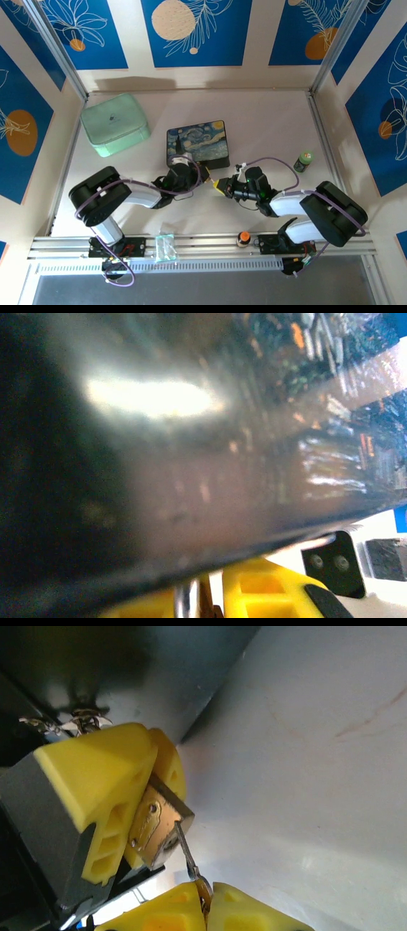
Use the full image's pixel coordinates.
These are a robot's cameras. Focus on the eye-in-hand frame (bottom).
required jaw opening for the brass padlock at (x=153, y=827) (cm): 2.0
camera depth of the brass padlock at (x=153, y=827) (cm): 10.7
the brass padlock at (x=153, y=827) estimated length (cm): 2.9
